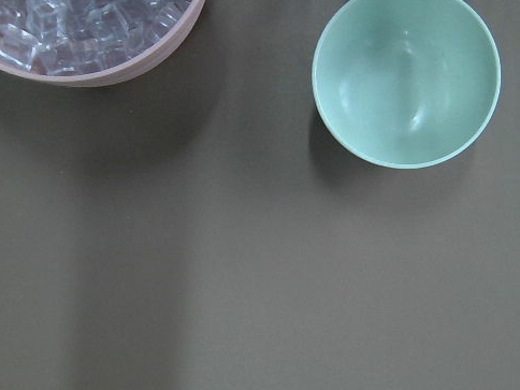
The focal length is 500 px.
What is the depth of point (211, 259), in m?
0.413
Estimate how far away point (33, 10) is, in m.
0.359
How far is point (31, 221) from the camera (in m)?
0.413
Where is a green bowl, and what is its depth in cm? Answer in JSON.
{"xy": [405, 73], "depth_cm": 40.7}
